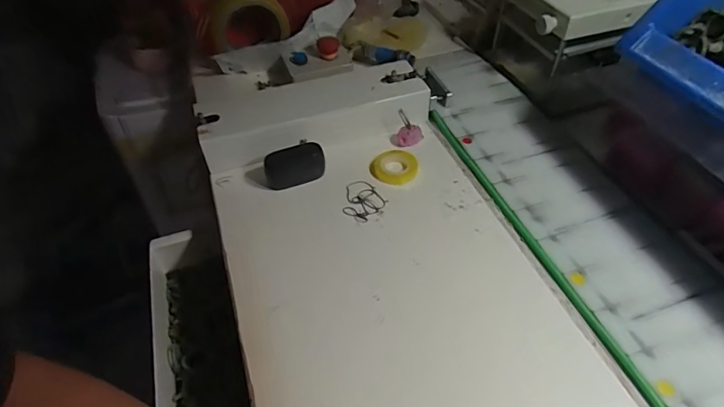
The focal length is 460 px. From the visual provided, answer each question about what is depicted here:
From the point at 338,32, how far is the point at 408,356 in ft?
1.423

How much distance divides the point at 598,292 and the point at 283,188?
0.306 metres

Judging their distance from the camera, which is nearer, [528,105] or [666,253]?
[666,253]

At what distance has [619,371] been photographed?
337 millimetres

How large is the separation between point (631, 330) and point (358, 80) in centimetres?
37.0

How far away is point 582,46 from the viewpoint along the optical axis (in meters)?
0.521

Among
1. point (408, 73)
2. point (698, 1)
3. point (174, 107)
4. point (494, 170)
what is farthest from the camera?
point (174, 107)

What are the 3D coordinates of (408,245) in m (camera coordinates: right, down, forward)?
(0.045, 0.040, 0.435)

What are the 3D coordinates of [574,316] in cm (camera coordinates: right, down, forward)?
(17.0, 9.1, 36.7)

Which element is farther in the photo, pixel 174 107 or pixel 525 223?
pixel 174 107

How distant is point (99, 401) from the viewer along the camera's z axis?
0.954 ft

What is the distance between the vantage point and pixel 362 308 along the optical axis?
0.463 meters

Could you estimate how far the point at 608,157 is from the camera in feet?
1.585

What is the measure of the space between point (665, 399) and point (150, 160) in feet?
2.372

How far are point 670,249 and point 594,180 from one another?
0.312 feet

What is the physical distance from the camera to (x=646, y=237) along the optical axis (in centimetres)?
41.0

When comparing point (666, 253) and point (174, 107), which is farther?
point (174, 107)

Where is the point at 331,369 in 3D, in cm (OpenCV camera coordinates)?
(-3.3, 17.6, 48.5)

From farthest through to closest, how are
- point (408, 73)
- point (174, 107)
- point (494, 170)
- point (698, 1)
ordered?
point (174, 107) → point (408, 73) → point (494, 170) → point (698, 1)

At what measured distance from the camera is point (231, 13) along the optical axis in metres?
0.621

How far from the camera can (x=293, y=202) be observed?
0.475 metres

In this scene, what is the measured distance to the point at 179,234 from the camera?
19.64 inches

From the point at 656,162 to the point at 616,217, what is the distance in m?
0.069
